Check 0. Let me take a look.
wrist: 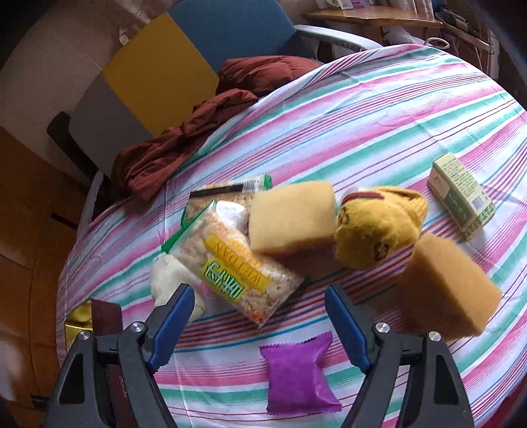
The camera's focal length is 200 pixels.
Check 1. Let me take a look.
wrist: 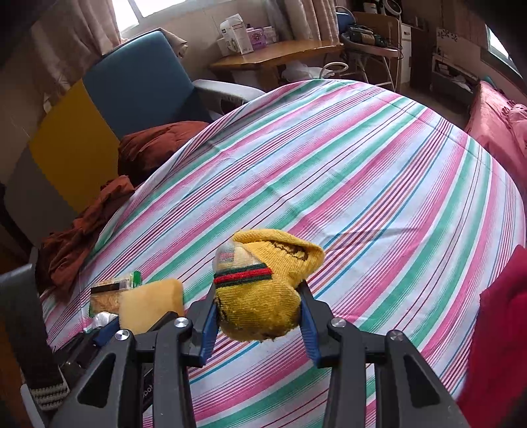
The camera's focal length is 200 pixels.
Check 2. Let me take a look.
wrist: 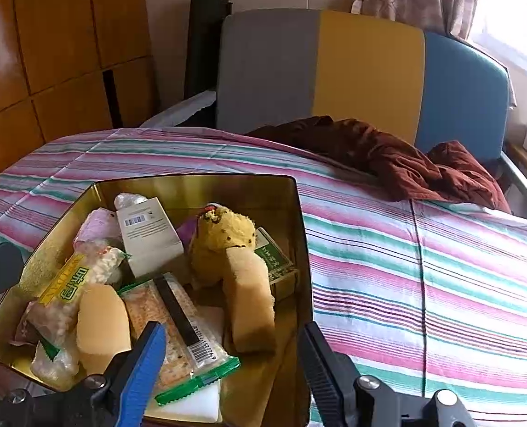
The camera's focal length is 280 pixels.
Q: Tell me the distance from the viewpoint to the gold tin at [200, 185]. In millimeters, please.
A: Depth: 352 mm.
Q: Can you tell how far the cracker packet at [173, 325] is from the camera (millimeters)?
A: The depth is 178 mm.
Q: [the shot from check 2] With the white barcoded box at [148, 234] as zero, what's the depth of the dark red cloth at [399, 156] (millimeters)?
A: The dark red cloth at [399, 156] is 165 mm farther back.
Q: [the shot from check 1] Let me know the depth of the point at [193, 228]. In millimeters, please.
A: 246 mm or so.
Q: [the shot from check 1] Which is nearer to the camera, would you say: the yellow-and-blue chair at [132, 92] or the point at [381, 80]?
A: Looks like the yellow-and-blue chair at [132, 92].
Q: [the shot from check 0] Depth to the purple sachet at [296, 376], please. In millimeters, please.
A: It's roughly 106 mm from the lens.
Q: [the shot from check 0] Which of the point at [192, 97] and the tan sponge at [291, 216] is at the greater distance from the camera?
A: The point at [192, 97] is deeper.
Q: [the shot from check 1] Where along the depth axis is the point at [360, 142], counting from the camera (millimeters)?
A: I'd estimate 249 mm.
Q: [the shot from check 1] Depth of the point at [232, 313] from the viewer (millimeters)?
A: Looks like 94 mm.
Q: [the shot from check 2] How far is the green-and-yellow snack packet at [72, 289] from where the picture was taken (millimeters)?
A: Approximately 175 mm.
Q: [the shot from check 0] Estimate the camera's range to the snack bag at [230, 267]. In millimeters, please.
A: Roughly 148 mm from the viewpoint.
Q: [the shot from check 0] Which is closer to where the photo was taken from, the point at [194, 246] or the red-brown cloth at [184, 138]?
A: The point at [194, 246], by the look of it.
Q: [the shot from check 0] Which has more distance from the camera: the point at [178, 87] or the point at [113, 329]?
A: The point at [178, 87], it's more distant.
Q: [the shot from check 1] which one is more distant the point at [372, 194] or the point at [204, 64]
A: I'd go with the point at [204, 64].
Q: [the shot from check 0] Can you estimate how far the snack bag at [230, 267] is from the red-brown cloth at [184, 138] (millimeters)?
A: Close to 244 mm.
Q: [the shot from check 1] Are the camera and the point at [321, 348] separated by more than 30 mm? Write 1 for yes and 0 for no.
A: 1
